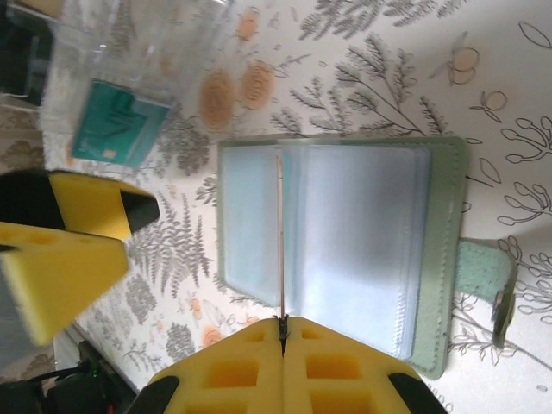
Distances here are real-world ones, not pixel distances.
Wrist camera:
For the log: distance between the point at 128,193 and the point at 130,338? I'd say 26.5 centimeters.
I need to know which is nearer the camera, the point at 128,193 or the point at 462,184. The point at 462,184 is closer to the camera.
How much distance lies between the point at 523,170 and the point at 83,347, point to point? That's roughly 58.5 centimeters.
